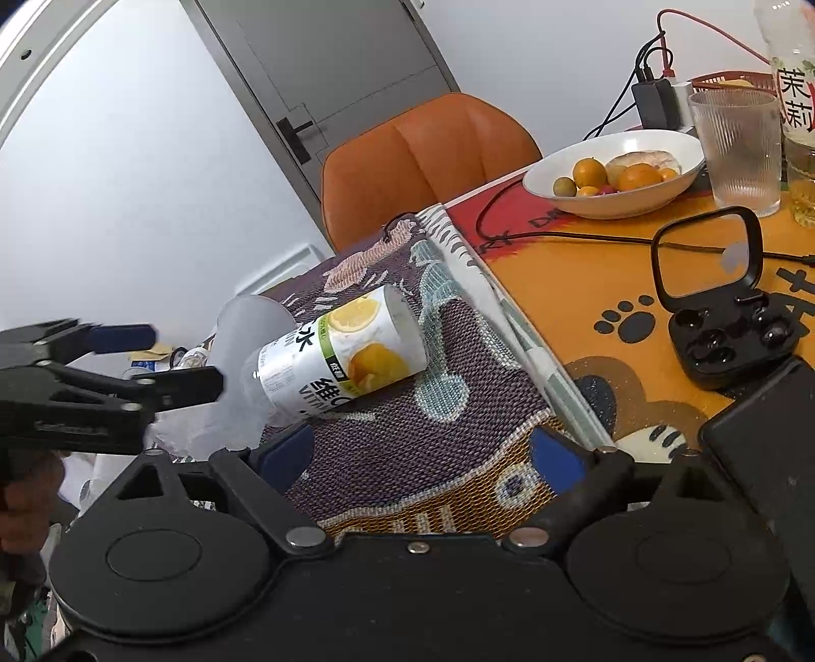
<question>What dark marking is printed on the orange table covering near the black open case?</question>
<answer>There is a dark paw print on the orange table covering.</answer>
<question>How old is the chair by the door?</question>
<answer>I can't tell how old the chair is from a photo.</answer>
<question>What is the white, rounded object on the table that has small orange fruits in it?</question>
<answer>It is a white bowl holding fruit.</answer>
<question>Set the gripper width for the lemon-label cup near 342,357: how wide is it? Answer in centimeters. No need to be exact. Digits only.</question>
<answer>6</answer>
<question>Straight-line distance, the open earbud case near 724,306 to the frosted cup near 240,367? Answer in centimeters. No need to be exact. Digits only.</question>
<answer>33</answer>
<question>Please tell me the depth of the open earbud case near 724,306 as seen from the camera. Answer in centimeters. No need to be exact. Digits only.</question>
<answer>15</answer>
